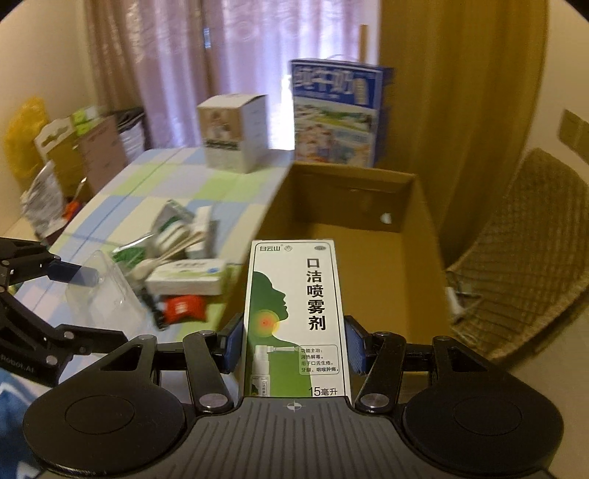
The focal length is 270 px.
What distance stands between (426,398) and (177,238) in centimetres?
44.3

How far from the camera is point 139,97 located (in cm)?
141.3

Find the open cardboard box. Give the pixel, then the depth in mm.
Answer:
(368, 258), 456 mm

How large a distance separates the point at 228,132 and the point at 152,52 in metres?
1.322

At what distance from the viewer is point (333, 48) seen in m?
1.114

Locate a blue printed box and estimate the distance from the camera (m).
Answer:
[335,114], 0.554 m

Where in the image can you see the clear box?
(103, 291)

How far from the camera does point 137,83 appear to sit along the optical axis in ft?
4.404

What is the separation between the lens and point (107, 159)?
1.192m

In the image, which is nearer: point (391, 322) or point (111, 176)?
point (391, 322)

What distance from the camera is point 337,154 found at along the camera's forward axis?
622 mm

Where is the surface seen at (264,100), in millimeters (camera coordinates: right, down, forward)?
(-73, -395, 624)

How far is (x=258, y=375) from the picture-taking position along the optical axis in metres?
0.116

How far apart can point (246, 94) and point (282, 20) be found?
0.921 metres

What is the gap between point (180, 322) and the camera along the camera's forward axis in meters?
0.377

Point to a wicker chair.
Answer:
(534, 258)

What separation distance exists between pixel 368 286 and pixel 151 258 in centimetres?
37.1

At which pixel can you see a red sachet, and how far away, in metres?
[182,308], 0.371 metres

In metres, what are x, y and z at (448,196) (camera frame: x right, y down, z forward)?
(0.496, -0.191, 0.770)

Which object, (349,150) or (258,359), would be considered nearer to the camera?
(258,359)

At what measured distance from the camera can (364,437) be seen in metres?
0.046

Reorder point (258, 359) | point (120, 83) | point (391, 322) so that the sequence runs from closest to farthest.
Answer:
point (258, 359) → point (391, 322) → point (120, 83)

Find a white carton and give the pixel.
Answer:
(230, 133)
